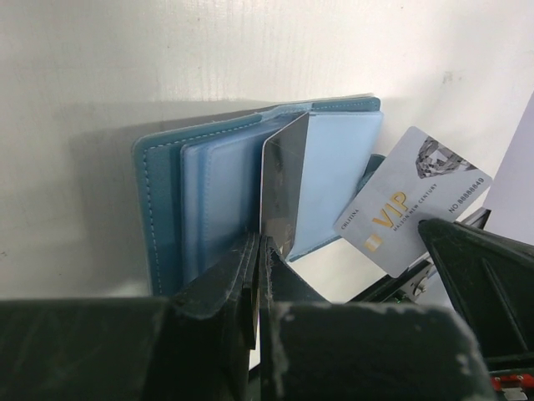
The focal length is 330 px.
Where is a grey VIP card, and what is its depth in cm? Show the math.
Pixel: (423, 181)
Edges: (368, 256), (453, 152)
Size in the image = sqrt((453 - 368)^2 + (256 - 152)^2) = 134 px
Actual size ≈ 8.3 cm
Depth = focal length * actual size / size in the image = 330 * 8.3 / 134 = 20.4 cm
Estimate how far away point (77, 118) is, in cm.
10.4
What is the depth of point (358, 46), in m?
0.175
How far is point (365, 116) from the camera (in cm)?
18.7
